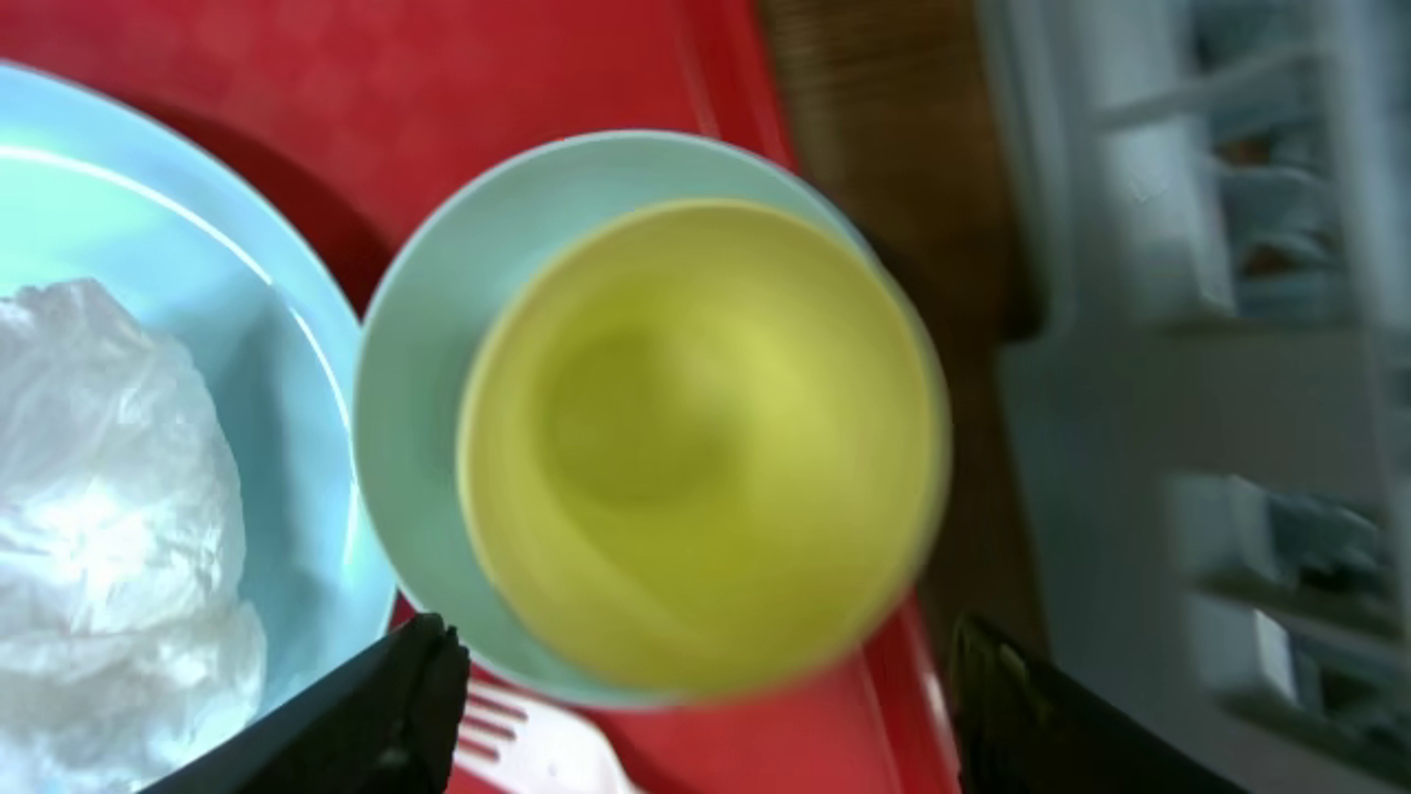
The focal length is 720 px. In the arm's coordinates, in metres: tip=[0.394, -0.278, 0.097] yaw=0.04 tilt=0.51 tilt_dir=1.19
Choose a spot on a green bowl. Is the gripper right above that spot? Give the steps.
Green bowl: at (589, 177)
Going straight down, the gripper lands at: (663, 594)
Offset right in the picture ≈ -0.012 m
Offset up in the picture ≈ 0.079 m
Picture right, in the arm's axes = (cos(yaw), sin(yaw)) = (cos(0.04), sin(0.04)) = (0.999, 0.040)
Picture up, in the arm's axes = (-sin(yaw), cos(yaw)) = (-0.040, 0.999)
Move = offset right × picture right + offset up × picture up = -0.012 × (0.999, 0.040) + 0.079 × (-0.040, 0.999) = (-0.015, 0.078) m
Goal = tip + move = (0.394, -0.278) + (-0.015, 0.078) = (0.379, -0.200) m
Distance to move = √((-0.015)² + 0.078²) = 0.079 m
Lined up (within 0.02 m)? 0.079 ≥ 0.02, so no
